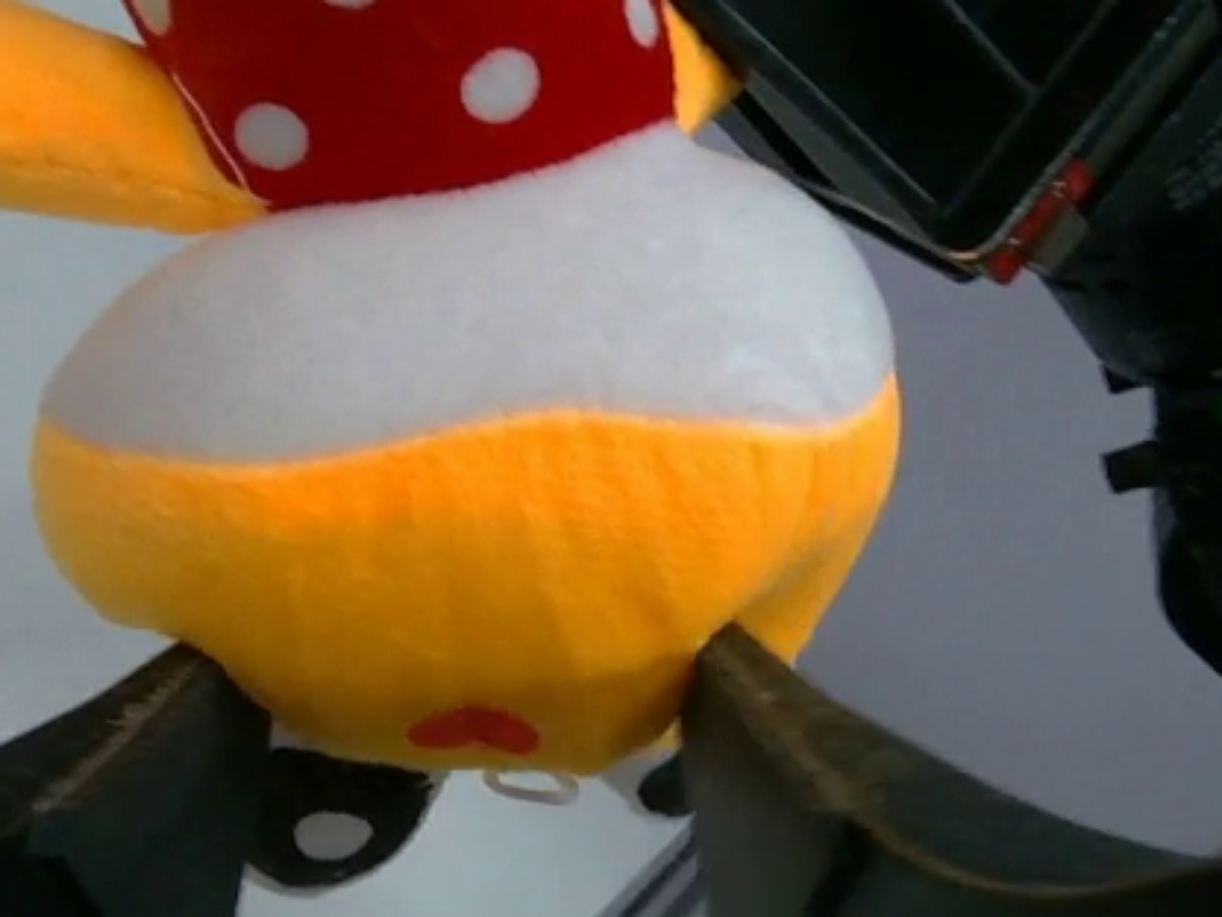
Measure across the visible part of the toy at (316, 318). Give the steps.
Real span: about 10.3 cm
Edges: (36, 486), (724, 74)
Span in the image = sqrt((724 - 36)^2 + (486 - 74)^2) = 802 px
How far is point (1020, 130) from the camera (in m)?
0.170
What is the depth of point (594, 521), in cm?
11.9
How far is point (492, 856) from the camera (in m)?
0.540
